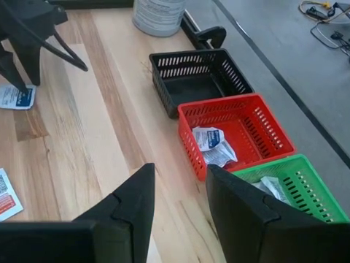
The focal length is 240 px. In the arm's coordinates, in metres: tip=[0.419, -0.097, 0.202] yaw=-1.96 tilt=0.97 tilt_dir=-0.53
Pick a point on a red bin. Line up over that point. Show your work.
Red bin: at (235, 135)
Spot straight below the gripper: (130, 245)
Gap right in the image: about 0.165 m
Gap up in the image: about 0.176 m
Image right, in the arm's axes = (cos(yaw), sin(yaw)) = (cos(-1.96), sin(-1.96)) = (-0.379, -0.925)
Image up, in the arm's axes = (-sin(yaw), cos(yaw)) = (0.925, -0.379)
Move = gap right * image right + gap up * image up = 0.165 * (-0.379, -0.925) + 0.176 * (0.925, -0.379) = (0.100, -0.219) m
Goal = tip + move = (0.419, -0.097) + (0.100, -0.219) = (0.519, -0.316) m
Length of the move = sqrt(0.100^2 + (-0.219)^2) = 0.241 m
Lined up to begin with (within 0.02 m)? 0.241 >= 0.02, so no
